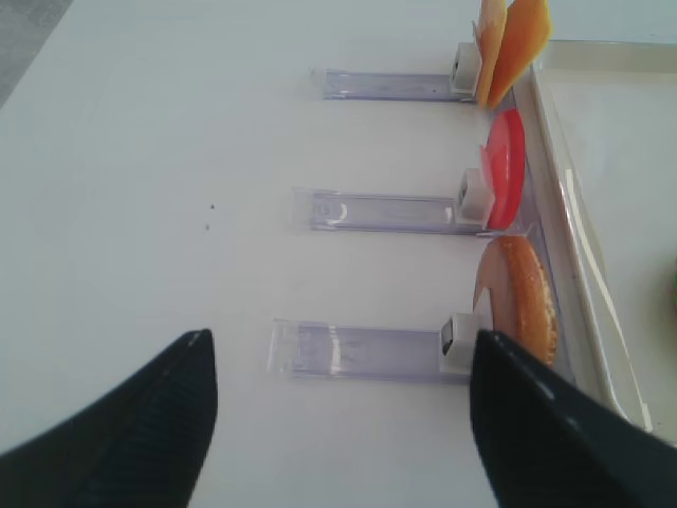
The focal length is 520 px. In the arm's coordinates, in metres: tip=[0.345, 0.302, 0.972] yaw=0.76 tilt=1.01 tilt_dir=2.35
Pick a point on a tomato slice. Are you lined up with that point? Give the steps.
Tomato slice: at (504, 148)
Going straight down, the gripper lands at: (356, 506)
Gap right in the picture: about 0.107 m
Gap up in the picture: about 0.201 m
Picture right, in the arm's axes = (cos(yaw), sin(yaw)) = (cos(0.76), sin(0.76)) = (0.725, 0.689)
Picture up, in the arm's axes = (-sin(yaw), cos(yaw)) = (-0.689, 0.725)
Move = gap right * picture right + gap up * picture up = 0.107 * (0.725, 0.689) + 0.201 * (-0.689, 0.725) = (-0.061, 0.219) m
Target = tip + move = (0.345, 0.302) + (-0.061, 0.219) = (0.284, 0.521) m
Distance to move = sqrt((-0.061)^2 + 0.219^2) = 0.227 m
Lined up (within 0.02 m)? 0.227 >= 0.02, so no
